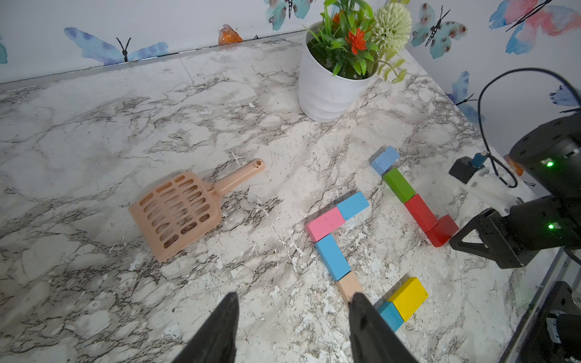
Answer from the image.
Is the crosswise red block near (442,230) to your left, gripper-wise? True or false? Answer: false
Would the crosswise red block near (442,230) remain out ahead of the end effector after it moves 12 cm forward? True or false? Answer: true
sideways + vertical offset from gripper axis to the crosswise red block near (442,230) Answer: right by 26.9 cm; down by 14.7 cm
